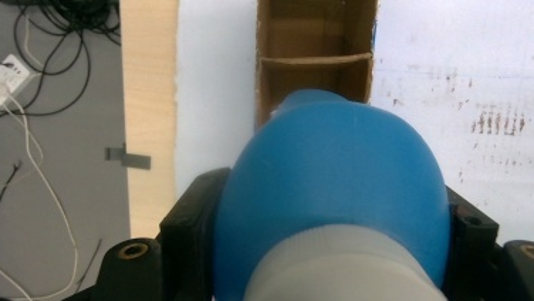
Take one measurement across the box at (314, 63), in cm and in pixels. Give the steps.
Physical size: about 9.7 cm
Edges: (257, 63), (371, 63)
Apparent size = 371 - 257 = 114 px
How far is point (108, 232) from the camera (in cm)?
119.8
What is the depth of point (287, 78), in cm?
40.6
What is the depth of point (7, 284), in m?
1.270
